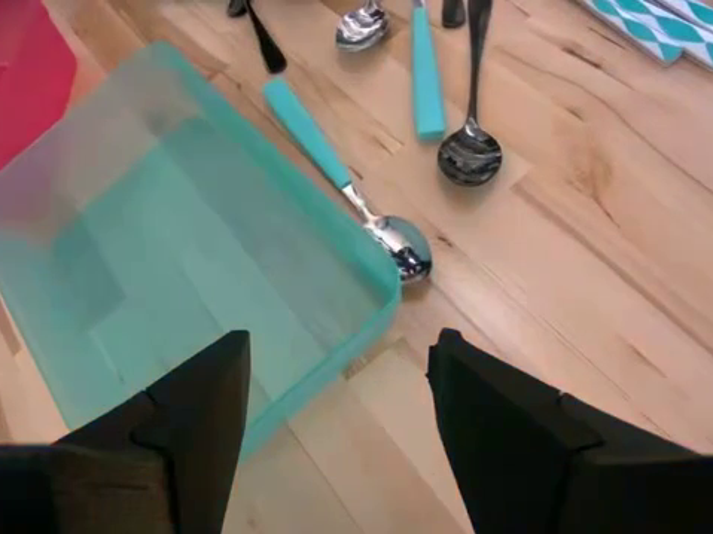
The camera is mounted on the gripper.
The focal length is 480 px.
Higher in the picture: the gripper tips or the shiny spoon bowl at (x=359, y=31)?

The shiny spoon bowl at (x=359, y=31)

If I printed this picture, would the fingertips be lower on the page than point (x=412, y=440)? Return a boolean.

False

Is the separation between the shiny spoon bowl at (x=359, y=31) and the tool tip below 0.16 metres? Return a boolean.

False

